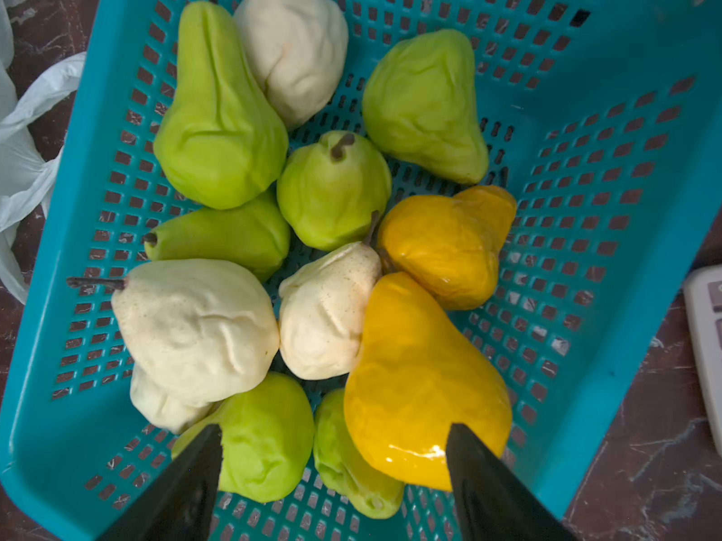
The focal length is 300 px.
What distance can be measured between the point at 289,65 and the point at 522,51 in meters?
0.132

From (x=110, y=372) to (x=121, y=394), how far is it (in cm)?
2.1

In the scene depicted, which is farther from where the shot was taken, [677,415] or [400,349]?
[677,415]

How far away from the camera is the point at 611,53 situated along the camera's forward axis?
0.525ft

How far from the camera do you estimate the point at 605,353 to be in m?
0.124

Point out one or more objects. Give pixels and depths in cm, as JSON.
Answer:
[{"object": "teal basket", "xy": [656, 234], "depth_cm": 12.0}]

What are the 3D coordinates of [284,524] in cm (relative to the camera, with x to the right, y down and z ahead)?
(-4.9, 15.1, 19.2)

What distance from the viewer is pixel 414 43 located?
0.525 feet

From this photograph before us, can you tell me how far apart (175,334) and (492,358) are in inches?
6.58

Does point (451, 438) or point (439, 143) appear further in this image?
point (439, 143)

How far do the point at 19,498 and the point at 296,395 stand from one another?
6.28 inches

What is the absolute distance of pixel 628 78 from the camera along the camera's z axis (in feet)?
0.512

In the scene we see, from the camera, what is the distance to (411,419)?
5.02 inches

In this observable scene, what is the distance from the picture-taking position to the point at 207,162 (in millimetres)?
145

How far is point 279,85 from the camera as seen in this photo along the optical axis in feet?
0.559

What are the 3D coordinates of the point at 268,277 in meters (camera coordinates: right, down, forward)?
(-0.066, 0.004, 0.208)

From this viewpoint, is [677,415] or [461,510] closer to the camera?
[461,510]

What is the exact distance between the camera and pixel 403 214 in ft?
0.569
